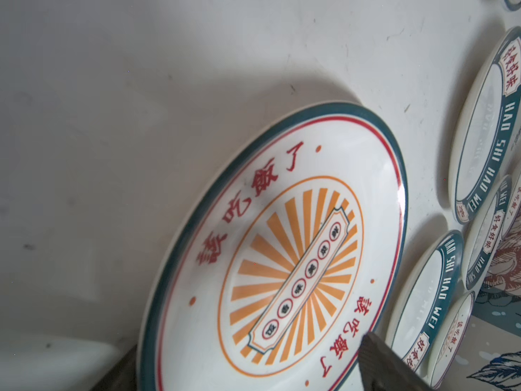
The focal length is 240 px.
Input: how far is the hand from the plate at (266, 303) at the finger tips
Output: roughly 2.2 cm
